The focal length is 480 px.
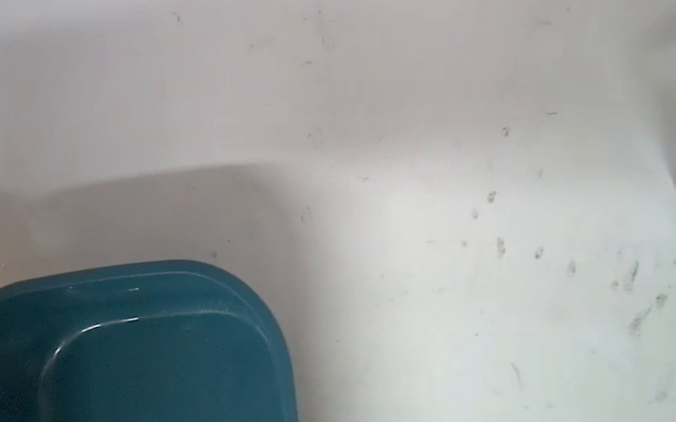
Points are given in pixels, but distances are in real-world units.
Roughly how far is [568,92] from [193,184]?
0.207 metres

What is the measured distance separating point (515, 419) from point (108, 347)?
8.27 inches

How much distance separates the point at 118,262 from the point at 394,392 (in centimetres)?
16.5

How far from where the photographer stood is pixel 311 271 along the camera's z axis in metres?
0.258

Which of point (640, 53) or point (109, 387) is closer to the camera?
point (109, 387)

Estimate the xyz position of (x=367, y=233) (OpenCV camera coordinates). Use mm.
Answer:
(14, 11, 262)

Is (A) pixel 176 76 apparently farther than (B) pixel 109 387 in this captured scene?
Yes

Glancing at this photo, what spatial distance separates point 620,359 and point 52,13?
37.6cm

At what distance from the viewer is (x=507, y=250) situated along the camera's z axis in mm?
258

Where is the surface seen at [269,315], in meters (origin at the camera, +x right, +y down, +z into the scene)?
(-0.029, 0.040, 0.194)

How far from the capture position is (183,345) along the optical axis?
0.246 metres

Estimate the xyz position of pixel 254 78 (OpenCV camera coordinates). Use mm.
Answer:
(-52, -73, 284)

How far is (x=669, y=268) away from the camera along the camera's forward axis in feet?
0.836

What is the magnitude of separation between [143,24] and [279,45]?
0.091 metres

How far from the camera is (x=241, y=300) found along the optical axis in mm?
194

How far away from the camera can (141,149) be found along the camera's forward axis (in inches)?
10.89

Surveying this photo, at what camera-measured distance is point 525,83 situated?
0.278 m

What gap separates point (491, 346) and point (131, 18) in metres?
0.277

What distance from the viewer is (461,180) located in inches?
10.51

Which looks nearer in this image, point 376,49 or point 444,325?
point 444,325

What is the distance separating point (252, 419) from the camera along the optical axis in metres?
0.238
